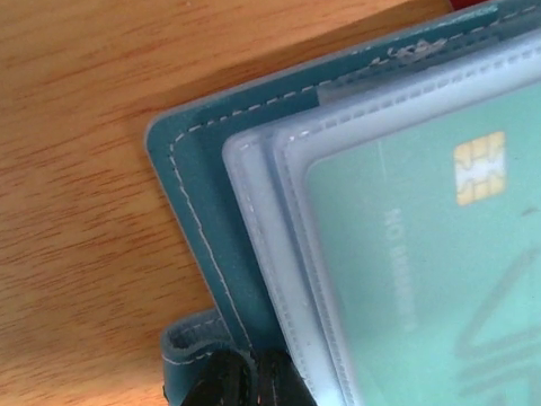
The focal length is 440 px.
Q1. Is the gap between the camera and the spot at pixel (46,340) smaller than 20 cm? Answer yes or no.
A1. yes

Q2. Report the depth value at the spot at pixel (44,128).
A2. 7.0 cm

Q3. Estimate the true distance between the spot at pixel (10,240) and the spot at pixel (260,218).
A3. 4.6 cm

